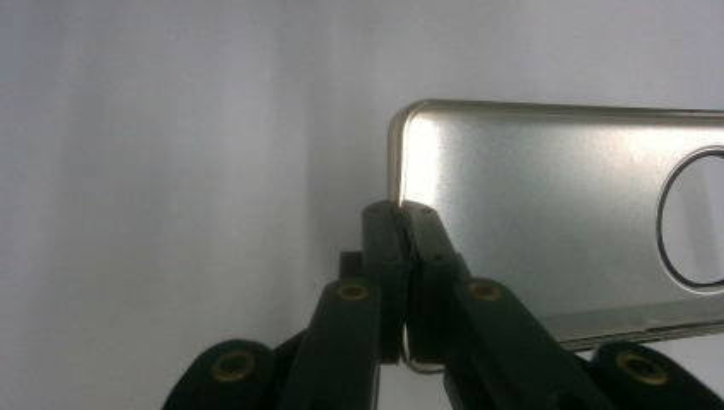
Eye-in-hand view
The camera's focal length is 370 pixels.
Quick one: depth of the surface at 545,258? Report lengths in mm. approx. 110 mm
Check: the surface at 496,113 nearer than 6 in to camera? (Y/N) Y
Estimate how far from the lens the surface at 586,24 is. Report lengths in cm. approx. 21 cm
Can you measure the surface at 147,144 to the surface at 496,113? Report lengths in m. approx. 0.13 m
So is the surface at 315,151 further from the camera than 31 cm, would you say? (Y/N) N
